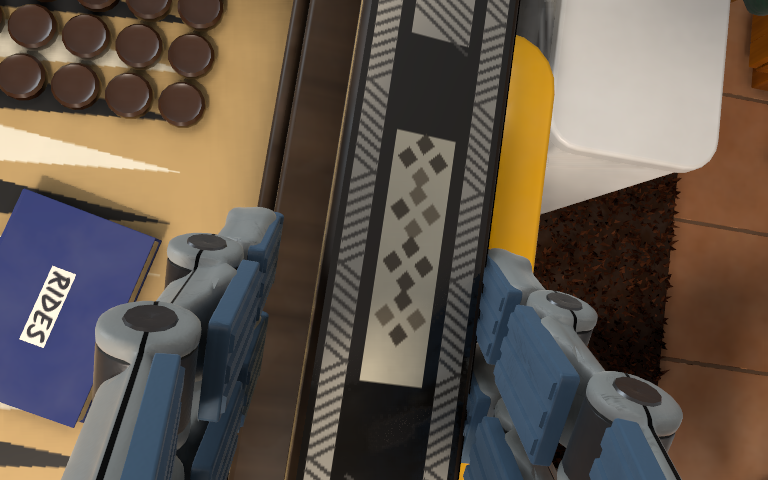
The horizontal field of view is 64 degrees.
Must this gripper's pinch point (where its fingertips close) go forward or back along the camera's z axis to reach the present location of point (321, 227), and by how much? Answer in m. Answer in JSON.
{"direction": "forward", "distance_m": 0.249}

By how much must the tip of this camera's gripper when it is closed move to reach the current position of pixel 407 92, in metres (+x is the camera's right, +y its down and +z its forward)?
(0.009, -0.062, 0.002)

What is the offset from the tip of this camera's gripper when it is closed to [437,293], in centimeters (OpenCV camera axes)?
(1.7, -1.3, 0.0)

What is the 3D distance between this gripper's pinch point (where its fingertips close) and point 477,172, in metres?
0.051

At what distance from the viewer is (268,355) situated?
38.1 centimetres

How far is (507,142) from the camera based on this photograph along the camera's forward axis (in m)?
0.546

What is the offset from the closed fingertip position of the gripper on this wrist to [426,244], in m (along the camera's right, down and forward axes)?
(0.014, -0.025, 0.000)

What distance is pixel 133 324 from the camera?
88 mm

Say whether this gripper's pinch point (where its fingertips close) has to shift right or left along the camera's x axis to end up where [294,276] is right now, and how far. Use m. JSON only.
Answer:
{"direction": "left", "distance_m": 0.053}

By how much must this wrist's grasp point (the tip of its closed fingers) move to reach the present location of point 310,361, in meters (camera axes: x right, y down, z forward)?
(-0.013, 0.002, -0.005)

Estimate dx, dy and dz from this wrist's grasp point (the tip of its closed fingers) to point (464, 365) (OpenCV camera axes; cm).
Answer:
(2.3, 0.4, 0.0)

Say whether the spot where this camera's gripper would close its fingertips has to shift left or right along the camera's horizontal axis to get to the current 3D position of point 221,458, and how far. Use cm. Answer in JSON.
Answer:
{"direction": "left", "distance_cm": 2.6}

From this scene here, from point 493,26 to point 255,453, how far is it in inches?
12.01

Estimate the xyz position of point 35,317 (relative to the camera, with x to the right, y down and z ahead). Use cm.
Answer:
(-22.3, 4.9, 39.1)

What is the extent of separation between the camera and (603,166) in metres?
0.764

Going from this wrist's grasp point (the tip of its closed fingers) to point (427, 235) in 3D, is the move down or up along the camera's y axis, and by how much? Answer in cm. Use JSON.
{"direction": "up", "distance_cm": 2.7}

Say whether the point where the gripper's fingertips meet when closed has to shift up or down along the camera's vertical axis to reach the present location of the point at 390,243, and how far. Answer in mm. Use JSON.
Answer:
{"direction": "up", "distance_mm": 25}

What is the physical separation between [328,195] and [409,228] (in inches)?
10.10

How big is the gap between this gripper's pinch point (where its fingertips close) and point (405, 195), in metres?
0.038

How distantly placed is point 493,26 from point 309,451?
113 millimetres
